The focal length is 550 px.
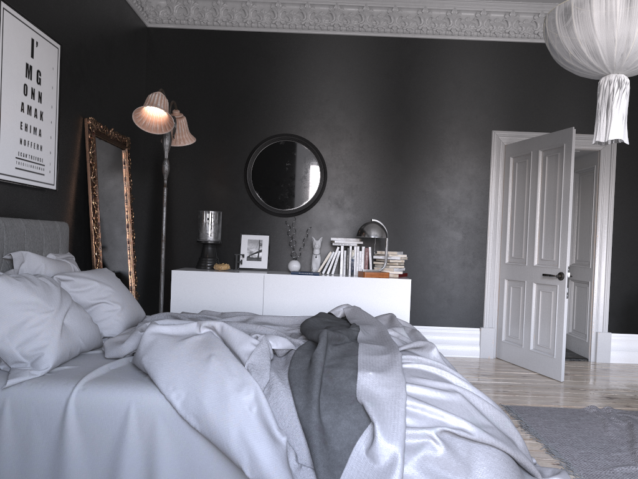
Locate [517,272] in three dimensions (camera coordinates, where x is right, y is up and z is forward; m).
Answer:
(2.10, -0.23, 5.86)

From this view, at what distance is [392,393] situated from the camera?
2284 millimetres

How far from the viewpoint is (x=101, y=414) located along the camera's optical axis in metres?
2.32

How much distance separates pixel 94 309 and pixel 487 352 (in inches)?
172

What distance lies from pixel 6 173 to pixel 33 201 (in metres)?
0.45

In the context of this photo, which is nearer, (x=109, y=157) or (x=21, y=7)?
(x=21, y=7)

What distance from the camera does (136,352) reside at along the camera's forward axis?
8.45ft

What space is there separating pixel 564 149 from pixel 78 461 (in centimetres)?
478

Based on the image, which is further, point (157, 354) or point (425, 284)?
point (425, 284)

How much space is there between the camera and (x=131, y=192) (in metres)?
5.56

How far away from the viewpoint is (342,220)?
20.2ft

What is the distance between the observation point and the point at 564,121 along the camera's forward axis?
6.15 meters

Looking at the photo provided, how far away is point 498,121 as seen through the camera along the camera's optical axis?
615cm

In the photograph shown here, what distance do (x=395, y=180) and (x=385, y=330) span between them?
125 inches

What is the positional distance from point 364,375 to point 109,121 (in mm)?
3929

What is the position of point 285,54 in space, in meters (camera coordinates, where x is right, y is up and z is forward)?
(-0.38, 2.17, 6.13)

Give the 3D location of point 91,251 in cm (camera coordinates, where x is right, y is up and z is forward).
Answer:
(-200, -1, 484)

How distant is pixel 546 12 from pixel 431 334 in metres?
3.75

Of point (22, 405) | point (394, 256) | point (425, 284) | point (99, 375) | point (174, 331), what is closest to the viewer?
point (22, 405)

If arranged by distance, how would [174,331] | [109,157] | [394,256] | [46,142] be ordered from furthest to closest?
1. [394,256]
2. [109,157]
3. [46,142]
4. [174,331]

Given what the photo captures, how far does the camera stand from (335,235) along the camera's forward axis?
6167 mm

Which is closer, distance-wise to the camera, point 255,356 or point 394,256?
point 255,356

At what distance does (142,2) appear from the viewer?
18.9 feet
